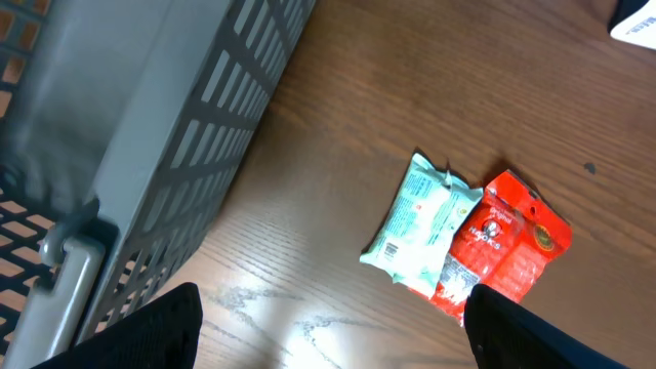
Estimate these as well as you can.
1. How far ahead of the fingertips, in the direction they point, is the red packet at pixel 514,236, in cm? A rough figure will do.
About 21 cm, forward only.
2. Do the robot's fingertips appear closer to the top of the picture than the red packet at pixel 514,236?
No.
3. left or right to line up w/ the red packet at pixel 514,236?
Right, judging by the image.
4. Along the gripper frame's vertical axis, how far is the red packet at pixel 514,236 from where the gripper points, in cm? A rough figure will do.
It's 12 cm down in the gripper's frame.
